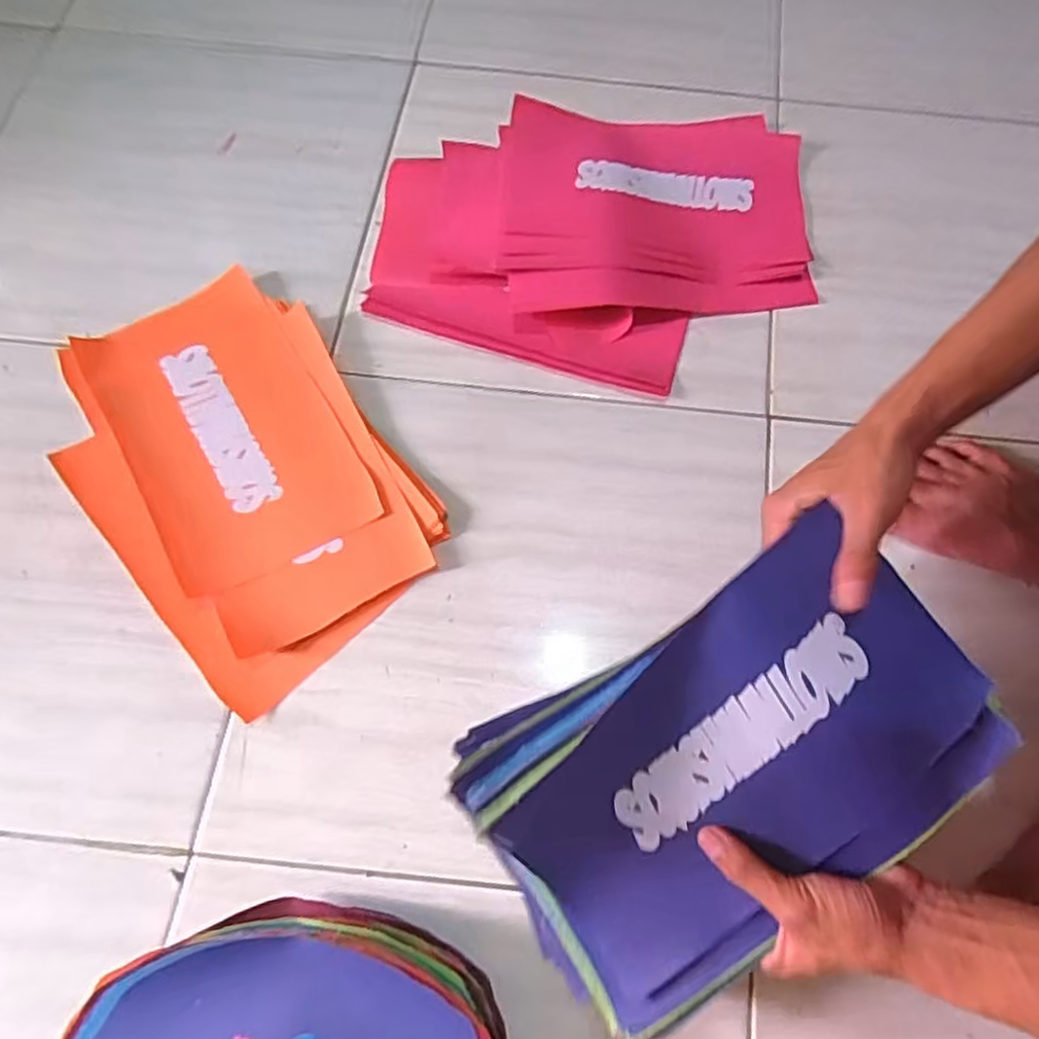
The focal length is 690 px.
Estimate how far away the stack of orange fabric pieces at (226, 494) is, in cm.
57.8
